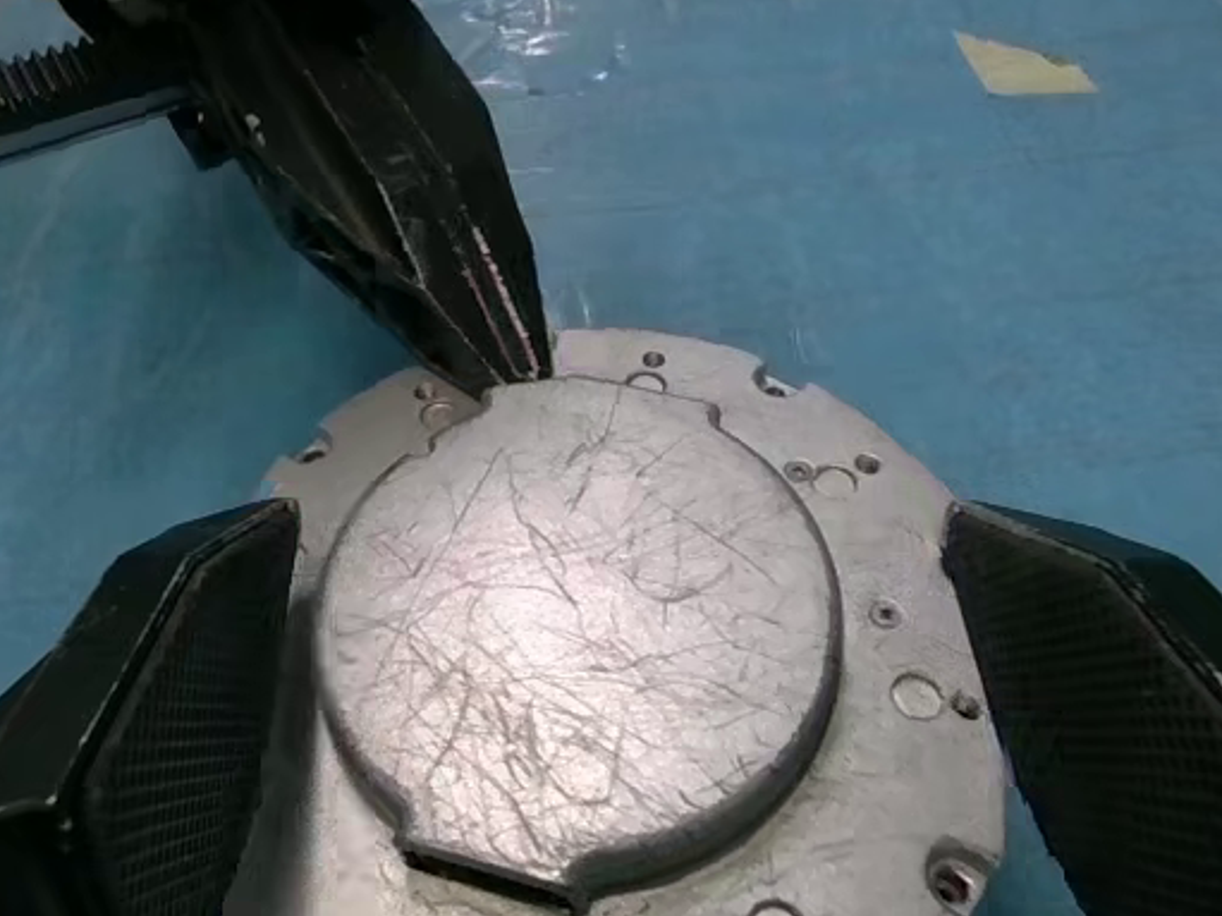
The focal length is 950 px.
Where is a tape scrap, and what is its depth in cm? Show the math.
Location: (1024, 65)
Opposite edges: (965, 59), (1090, 92)
Apparent span = √((1090 - 965)² + (92 - 59)²) = 129 px
Physical span ≈ 3.0 cm
Distance from the camera = focal length × physical span / apparent span = 950 × 3.0 / 129 = 22.1 cm
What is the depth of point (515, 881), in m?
0.080
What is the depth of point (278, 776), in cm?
8.9
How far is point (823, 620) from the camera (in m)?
0.091
